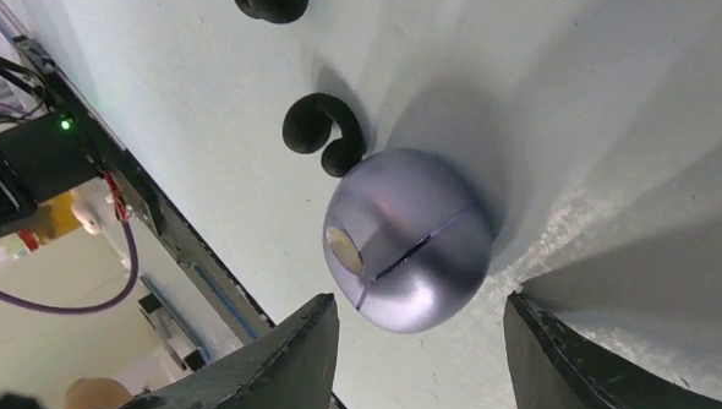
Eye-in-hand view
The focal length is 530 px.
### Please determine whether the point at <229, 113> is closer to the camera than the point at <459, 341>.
no

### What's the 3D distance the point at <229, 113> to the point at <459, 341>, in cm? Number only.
13.4

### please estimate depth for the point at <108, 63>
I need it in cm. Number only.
33.6

